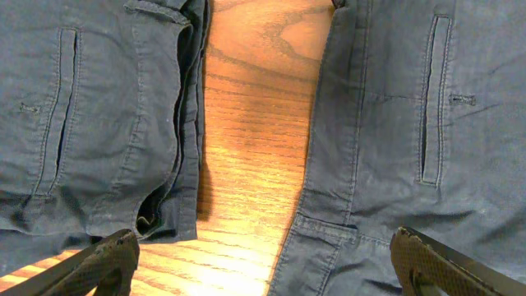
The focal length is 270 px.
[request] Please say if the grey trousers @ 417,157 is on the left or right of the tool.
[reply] right
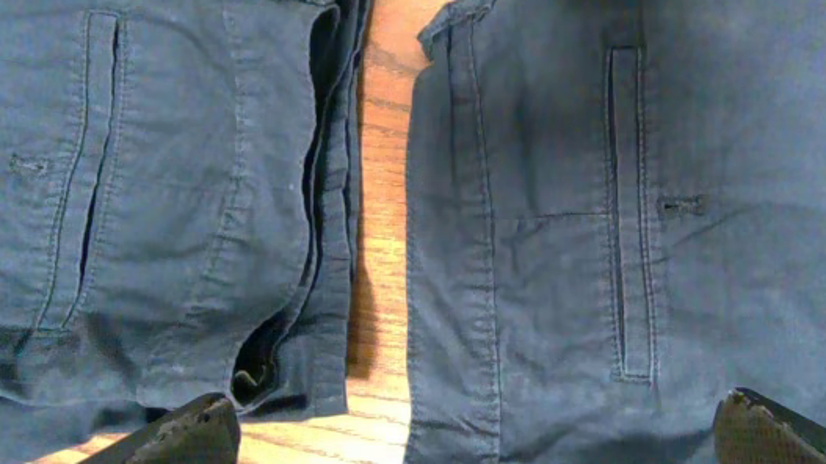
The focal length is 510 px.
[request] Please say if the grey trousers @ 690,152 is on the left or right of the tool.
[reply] right
